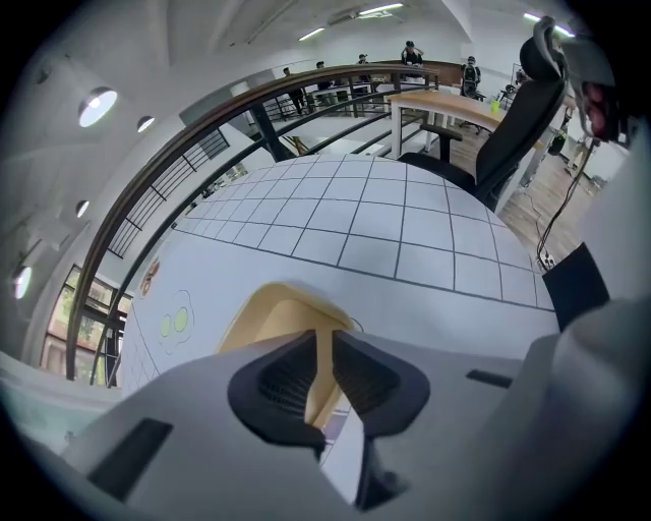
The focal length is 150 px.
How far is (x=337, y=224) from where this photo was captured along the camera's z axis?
21.5 cm

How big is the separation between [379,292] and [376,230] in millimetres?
84

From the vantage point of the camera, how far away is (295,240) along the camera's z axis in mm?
219

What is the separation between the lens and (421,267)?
0.15m

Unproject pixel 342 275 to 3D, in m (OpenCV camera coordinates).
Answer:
(0.021, 0.019, 0.175)

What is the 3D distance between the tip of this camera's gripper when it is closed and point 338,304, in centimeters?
5.0

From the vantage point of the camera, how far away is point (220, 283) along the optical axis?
21.7 cm

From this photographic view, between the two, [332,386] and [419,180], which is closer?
[332,386]

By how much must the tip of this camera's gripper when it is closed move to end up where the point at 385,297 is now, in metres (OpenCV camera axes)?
(0.055, -0.013, 0.041)

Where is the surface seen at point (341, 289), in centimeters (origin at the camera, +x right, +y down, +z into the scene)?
(1.9, 3.4, 16.7)

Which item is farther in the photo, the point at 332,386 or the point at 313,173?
the point at 313,173

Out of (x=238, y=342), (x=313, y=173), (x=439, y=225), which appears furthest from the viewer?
(x=313, y=173)

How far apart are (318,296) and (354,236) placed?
0.09 metres

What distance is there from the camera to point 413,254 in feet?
0.54

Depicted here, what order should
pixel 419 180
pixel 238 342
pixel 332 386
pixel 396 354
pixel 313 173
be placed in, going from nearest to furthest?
pixel 396 354
pixel 332 386
pixel 238 342
pixel 419 180
pixel 313 173

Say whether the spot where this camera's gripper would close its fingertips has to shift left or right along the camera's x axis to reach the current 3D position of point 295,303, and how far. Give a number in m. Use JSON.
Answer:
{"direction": "left", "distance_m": 0.040}

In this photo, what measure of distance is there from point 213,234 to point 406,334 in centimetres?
38.1

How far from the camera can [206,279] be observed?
0.23 meters

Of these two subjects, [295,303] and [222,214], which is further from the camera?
[222,214]

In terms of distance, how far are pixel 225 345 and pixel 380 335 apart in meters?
0.17

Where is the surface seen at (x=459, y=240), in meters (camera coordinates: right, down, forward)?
(0.170, -0.023, 0.156)

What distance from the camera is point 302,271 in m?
0.19

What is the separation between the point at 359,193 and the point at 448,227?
0.464 feet

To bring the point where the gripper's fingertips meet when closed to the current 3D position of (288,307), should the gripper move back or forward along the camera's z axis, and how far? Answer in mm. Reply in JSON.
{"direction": "forward", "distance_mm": 59}

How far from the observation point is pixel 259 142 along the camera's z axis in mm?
580

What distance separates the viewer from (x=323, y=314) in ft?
0.51

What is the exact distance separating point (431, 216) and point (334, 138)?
0.87 metres
